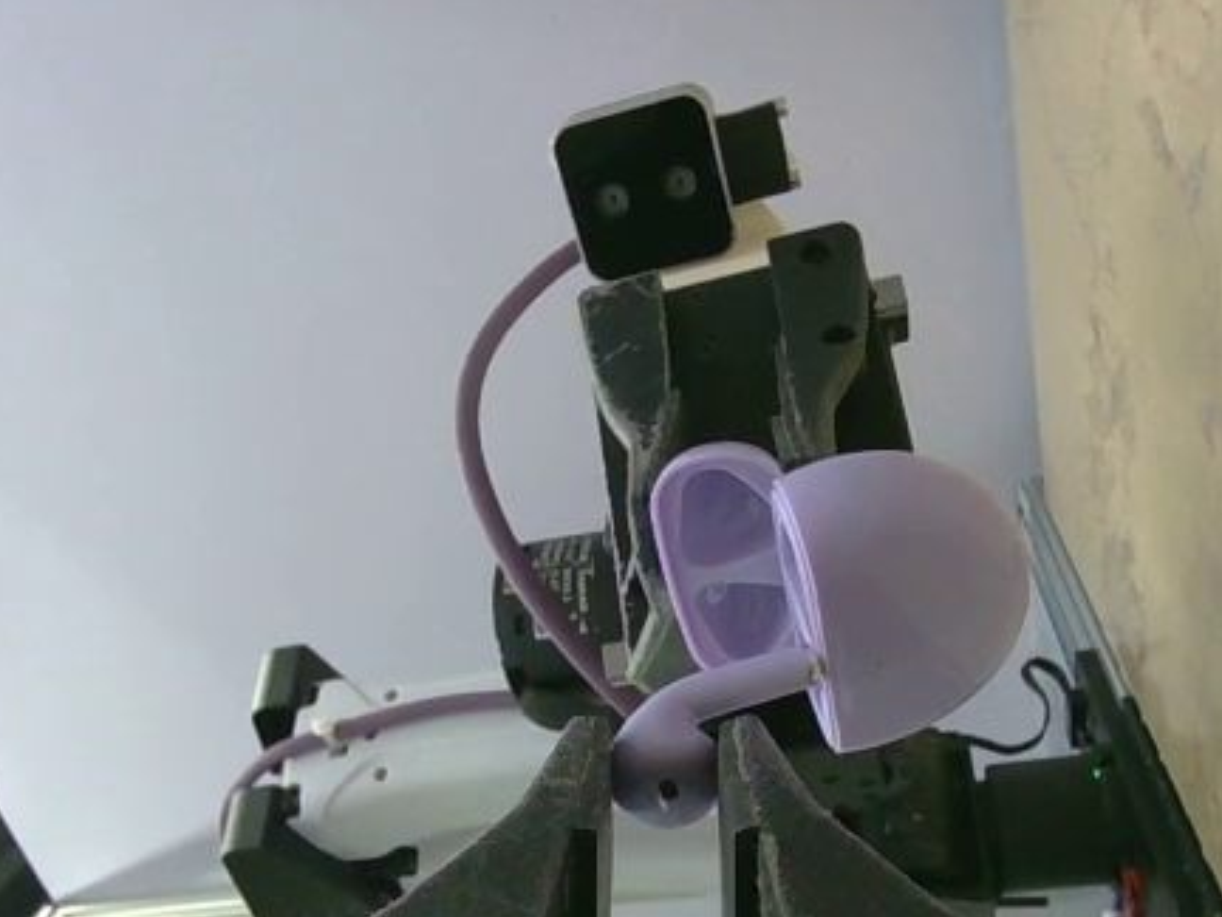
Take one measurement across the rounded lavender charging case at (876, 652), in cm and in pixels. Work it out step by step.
Real size: about 4.7 cm
Edge pixels: (679, 624), (998, 670)
Size in pixels = sqrt((998 - 679)^2 + (670 - 624)^2) = 322 px
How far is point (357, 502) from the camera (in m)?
0.808
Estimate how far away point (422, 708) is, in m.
0.430
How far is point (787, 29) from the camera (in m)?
0.629
